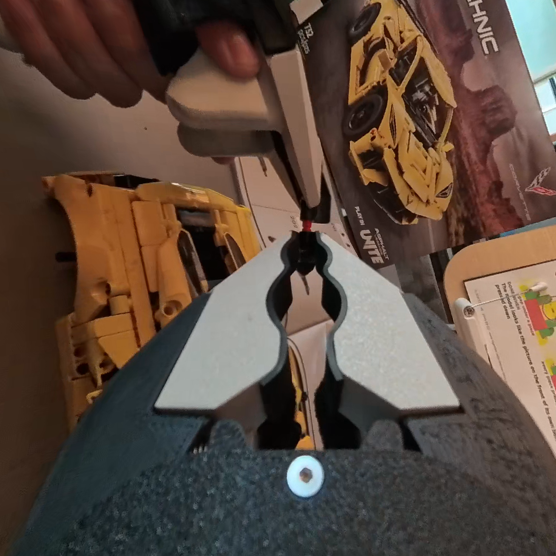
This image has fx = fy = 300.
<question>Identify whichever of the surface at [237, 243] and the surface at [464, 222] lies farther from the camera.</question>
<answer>surface at [464, 222]</answer>
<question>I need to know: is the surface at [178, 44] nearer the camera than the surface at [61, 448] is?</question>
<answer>yes</answer>
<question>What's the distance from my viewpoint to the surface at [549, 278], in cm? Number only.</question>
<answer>32.2</answer>
